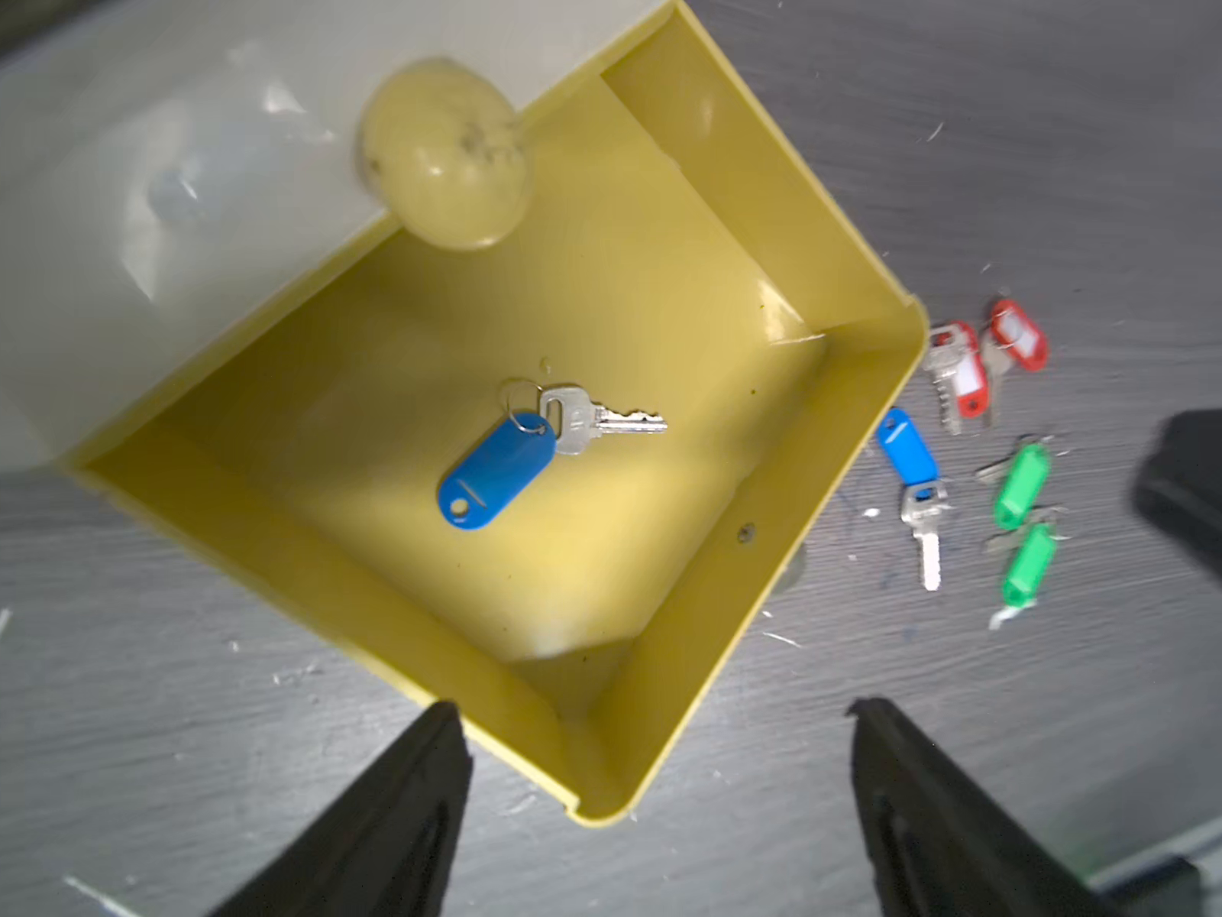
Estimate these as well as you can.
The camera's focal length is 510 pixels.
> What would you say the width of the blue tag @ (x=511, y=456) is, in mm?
About 22 millimetres, judging by the image.
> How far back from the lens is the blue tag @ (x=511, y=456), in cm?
Roughly 19.0 centimetres from the viewpoint.
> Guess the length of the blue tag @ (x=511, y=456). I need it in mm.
I'd say 49 millimetres.
